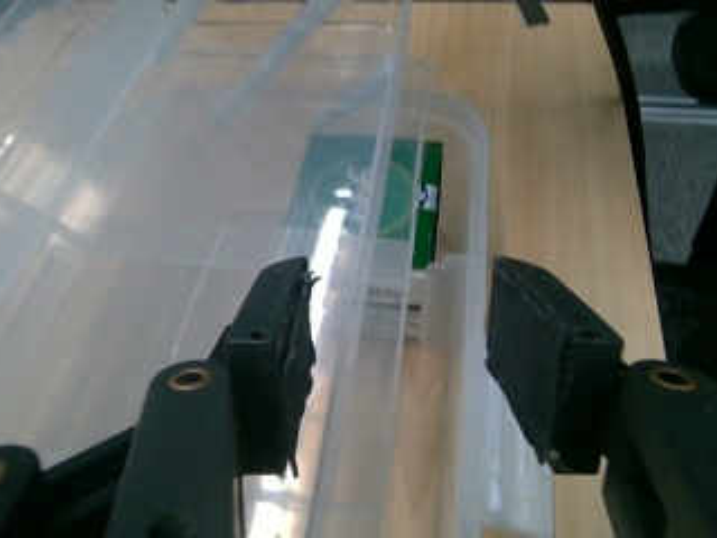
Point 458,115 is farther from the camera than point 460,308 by 0.04 metres.
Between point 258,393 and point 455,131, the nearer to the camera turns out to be point 258,393.
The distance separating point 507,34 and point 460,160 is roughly 0.23 metres.
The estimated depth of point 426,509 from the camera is 0.24 metres.
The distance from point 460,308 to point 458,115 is 0.10 metres.
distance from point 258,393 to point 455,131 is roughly 0.21 metres
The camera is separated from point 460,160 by 0.27 metres.
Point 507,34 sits 0.43 metres from the camera.
